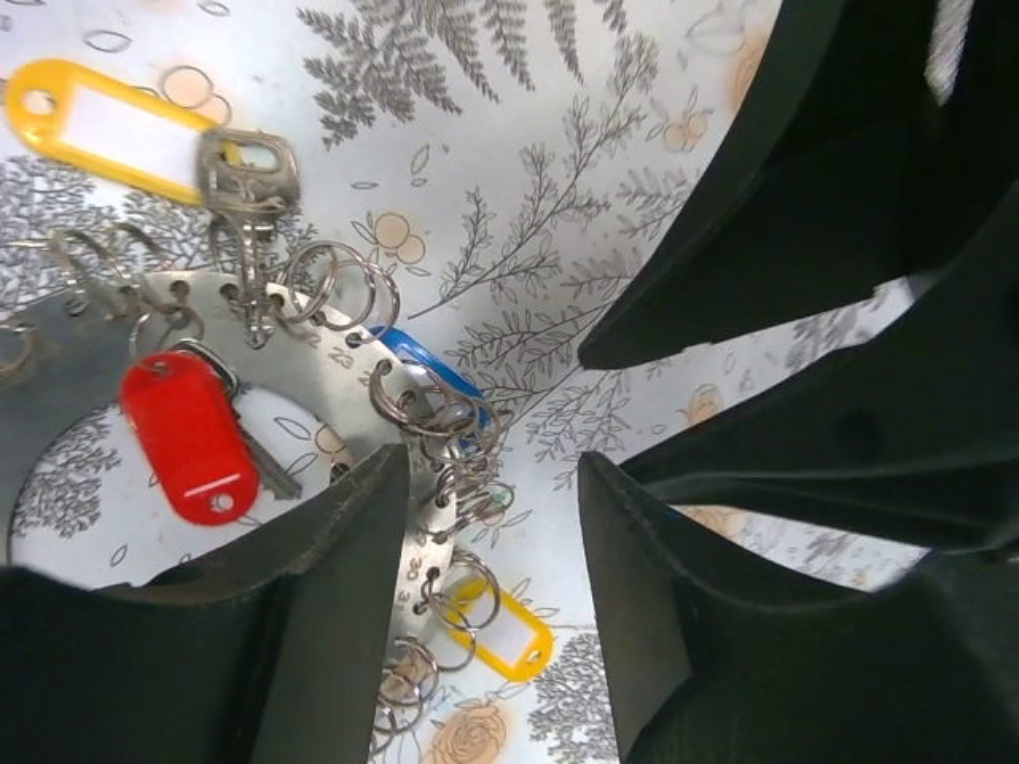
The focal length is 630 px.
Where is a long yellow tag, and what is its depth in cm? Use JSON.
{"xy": [75, 115], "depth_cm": 14.2}
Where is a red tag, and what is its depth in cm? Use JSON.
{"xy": [175, 405], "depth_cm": 15.3}
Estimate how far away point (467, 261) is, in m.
0.187
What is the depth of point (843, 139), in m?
0.099
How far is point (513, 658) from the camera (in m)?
0.215
